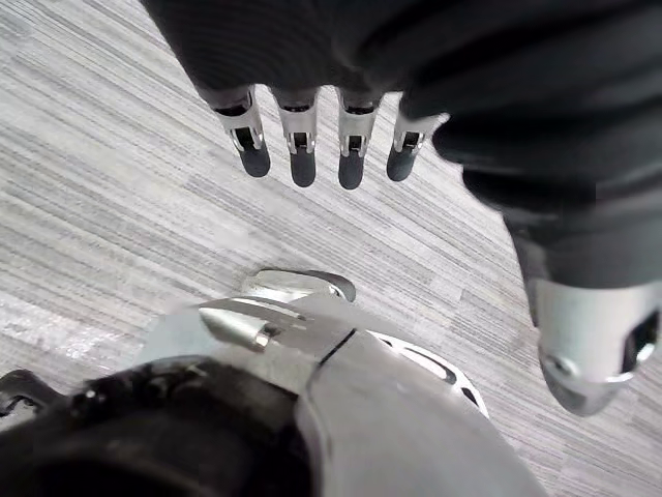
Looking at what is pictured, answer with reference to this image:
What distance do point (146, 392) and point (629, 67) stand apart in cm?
13.8

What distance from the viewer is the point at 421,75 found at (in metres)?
0.062

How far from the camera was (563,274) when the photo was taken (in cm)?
7.4

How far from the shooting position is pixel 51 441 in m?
0.086

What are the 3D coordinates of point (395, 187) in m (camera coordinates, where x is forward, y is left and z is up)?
(0.654, -0.115, 0.144)

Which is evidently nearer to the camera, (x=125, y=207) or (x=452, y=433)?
(x=452, y=433)

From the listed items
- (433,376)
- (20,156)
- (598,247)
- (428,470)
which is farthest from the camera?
(20,156)

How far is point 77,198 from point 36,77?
19.6 centimetres

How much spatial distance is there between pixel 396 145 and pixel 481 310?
66.4 centimetres

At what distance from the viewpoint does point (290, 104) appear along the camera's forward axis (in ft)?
0.404

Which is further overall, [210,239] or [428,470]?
[210,239]

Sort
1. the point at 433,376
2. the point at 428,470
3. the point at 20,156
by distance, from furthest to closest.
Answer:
the point at 20,156, the point at 433,376, the point at 428,470

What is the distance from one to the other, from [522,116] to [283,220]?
54.5cm

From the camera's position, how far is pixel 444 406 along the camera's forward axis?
11.6 cm

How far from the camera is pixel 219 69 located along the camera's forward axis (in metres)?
0.080

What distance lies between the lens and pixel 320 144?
609 mm

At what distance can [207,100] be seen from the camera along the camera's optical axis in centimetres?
10.4

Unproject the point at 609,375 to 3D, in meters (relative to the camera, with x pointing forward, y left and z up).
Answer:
(0.104, -0.089, -0.039)

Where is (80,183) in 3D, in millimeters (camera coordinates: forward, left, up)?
(491, 406, 114)

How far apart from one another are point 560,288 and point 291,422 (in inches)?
3.36

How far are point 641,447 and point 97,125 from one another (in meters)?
1.500

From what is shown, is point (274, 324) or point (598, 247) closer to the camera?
point (598, 247)

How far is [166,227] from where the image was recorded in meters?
0.523
